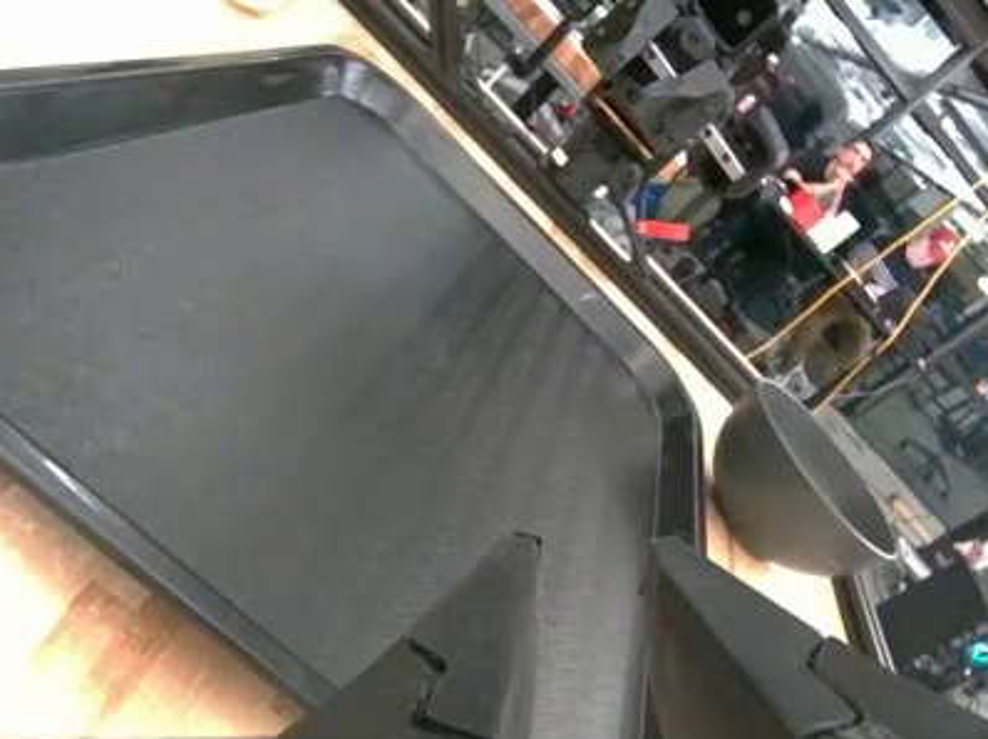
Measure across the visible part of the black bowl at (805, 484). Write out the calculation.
Real size ≈ 12.8 cm
Edges: (728, 416), (847, 572)
Size in the image = sqrt((847 - 728)^2 + (572 - 416)^2) = 196 px
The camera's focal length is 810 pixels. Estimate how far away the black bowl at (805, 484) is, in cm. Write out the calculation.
Depth = focal length * real size / size in the image = 810 * 12.8 / 196 = 52.9 cm
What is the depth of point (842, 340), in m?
3.302
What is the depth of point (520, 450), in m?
0.412
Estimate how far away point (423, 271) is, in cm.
45.4
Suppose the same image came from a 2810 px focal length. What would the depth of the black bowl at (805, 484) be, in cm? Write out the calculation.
Depth = focal length * real size / size in the image = 2810 * 12.8 / 196 = 183.5 cm
